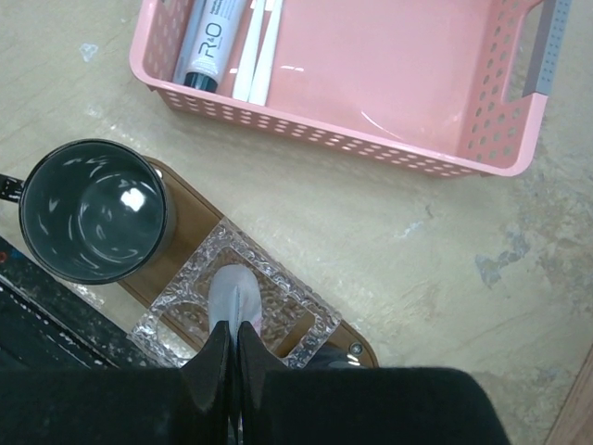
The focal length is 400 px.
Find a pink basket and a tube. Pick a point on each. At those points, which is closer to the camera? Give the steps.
Pink basket: at (391, 79), depth: about 36.7 cm
Tube: at (219, 25), depth: about 33.3 cm
Depths: 33.3 < 36.7
Answer: tube
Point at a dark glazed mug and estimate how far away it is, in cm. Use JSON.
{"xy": [96, 206], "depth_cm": 32.2}
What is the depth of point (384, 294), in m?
0.367
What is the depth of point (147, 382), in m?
0.035
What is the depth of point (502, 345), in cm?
36.9
